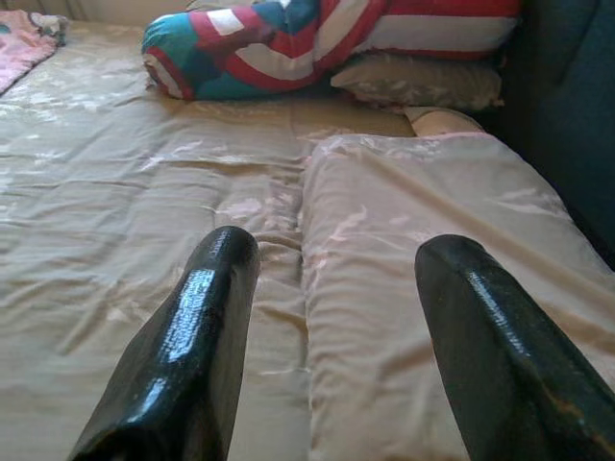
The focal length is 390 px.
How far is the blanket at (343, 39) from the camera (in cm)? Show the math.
Real span ≈ 86.5 cm
Edge pixels: (144, 62), (515, 20)
Apparent span = sqrt((515 - 144)^2 + (62 - 20)^2) = 373 px
Depth = focal length * real span / apparent span = 390 * 86.5 / 373 = 90.4 cm
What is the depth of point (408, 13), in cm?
83.1
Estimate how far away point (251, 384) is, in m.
0.447
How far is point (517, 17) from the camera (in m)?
0.855
